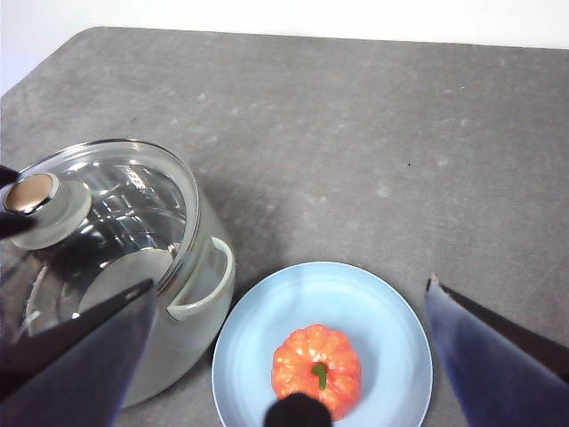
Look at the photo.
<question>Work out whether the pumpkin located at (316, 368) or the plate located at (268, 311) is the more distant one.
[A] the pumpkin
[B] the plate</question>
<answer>B</answer>
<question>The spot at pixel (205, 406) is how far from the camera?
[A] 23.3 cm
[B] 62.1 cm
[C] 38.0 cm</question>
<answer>C</answer>
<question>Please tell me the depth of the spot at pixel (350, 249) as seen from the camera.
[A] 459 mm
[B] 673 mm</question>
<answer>A</answer>
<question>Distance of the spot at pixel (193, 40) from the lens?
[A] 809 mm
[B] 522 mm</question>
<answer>A</answer>
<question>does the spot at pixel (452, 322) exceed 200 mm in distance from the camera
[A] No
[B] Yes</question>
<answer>A</answer>
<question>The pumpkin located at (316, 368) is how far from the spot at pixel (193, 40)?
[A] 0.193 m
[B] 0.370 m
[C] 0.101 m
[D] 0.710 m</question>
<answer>D</answer>
